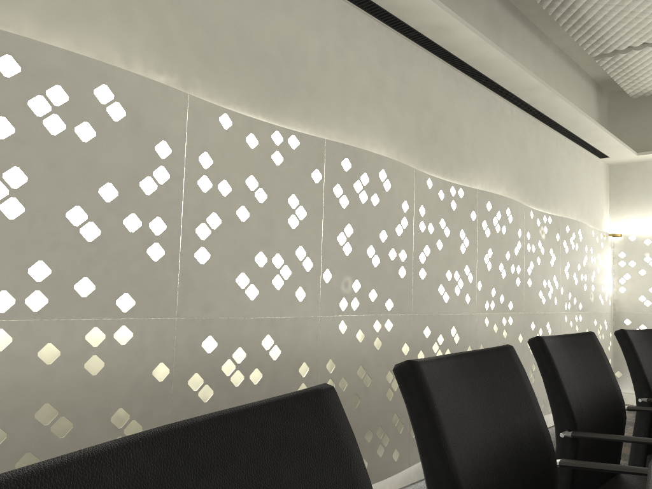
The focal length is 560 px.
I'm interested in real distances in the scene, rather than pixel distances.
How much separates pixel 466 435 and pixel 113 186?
108cm

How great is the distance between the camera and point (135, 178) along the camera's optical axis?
151cm

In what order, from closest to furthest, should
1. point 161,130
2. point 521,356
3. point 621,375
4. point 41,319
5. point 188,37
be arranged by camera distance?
point 41,319, point 161,130, point 188,37, point 521,356, point 621,375

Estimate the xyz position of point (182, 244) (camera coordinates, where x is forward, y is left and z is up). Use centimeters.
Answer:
(162, 41, 0)

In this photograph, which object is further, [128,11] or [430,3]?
[430,3]

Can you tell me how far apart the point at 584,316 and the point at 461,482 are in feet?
12.6

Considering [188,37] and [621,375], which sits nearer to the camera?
[188,37]

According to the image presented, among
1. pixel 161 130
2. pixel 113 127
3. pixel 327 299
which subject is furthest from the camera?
pixel 327 299

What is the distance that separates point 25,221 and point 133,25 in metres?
0.65

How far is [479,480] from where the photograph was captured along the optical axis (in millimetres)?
819

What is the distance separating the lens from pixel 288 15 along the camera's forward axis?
80.6 inches

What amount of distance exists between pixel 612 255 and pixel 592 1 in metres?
2.32

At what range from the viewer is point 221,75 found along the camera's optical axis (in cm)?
181

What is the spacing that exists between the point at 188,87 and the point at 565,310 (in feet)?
10.3

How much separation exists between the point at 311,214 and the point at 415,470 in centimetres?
134

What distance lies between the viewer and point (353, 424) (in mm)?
2145

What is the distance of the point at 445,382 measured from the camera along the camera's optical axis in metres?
0.85

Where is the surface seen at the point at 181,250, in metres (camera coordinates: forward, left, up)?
(1.61, 0.41, -0.02)

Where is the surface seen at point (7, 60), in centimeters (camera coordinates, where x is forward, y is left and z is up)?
(134, 76, 44)

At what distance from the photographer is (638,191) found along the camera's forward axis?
4.75 metres

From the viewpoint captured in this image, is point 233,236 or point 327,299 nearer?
point 233,236

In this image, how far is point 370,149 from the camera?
7.84ft

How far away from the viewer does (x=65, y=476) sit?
11.9 inches
